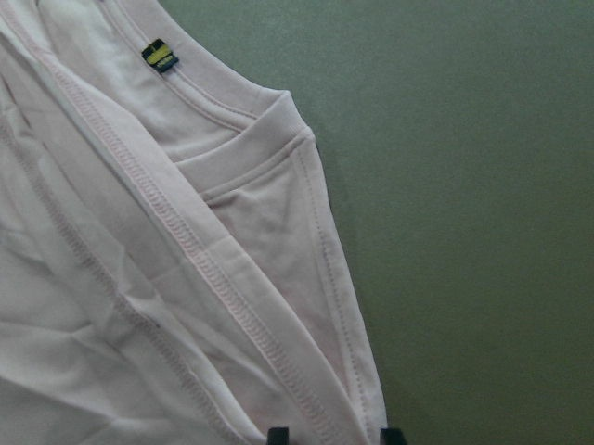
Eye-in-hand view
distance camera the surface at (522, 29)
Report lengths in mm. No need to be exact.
182 millimeters
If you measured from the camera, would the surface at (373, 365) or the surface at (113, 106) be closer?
the surface at (373, 365)
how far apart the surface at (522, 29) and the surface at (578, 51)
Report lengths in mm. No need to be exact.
24 millimeters
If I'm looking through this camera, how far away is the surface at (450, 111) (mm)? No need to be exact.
180 millimeters
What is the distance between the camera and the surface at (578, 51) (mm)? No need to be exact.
177 millimeters
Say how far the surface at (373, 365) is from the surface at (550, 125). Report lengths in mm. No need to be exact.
119 millimeters
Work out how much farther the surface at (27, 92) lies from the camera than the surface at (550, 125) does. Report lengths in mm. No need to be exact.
29 millimeters
